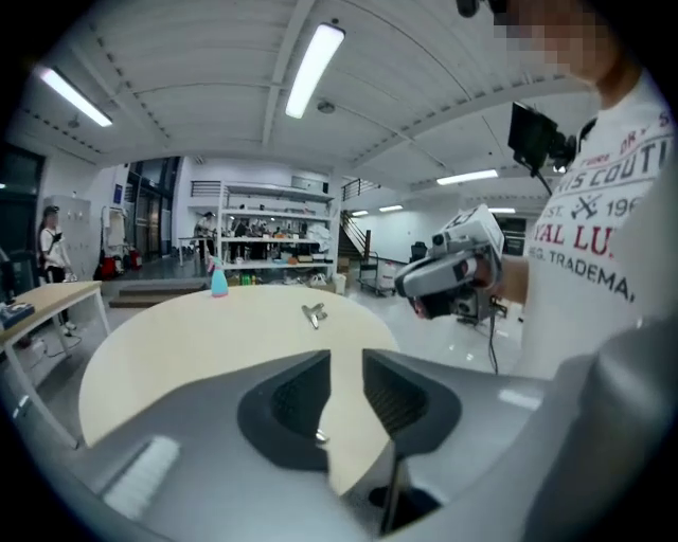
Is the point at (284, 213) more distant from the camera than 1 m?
yes
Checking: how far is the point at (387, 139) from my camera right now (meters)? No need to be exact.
2.23 m
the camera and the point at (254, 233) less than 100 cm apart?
no
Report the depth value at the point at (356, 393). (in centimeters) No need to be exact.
28 cm
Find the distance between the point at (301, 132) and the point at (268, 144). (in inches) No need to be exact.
29 in
